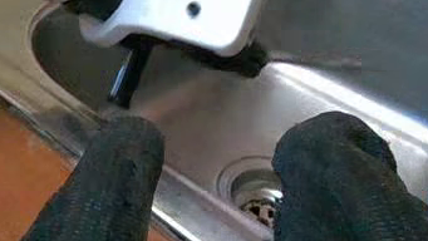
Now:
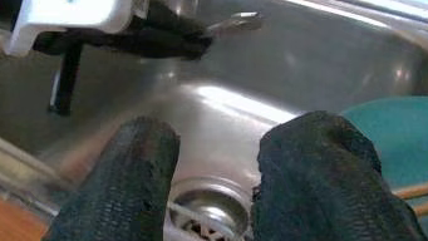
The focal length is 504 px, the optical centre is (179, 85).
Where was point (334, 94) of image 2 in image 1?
[425, 86]
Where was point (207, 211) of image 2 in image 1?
[269, 192]
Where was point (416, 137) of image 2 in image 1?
out of view
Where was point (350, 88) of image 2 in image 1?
out of view
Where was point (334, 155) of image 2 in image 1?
on the gripper
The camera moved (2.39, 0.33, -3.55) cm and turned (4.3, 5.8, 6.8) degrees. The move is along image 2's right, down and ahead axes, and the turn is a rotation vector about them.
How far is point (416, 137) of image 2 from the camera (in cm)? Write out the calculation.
In image 1: out of view, so can't triangulate
Depth ≈ 28.9 cm
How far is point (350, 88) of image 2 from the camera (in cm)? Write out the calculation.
In image 1: out of view, so can't triangulate
Depth ≈ 55.6 cm
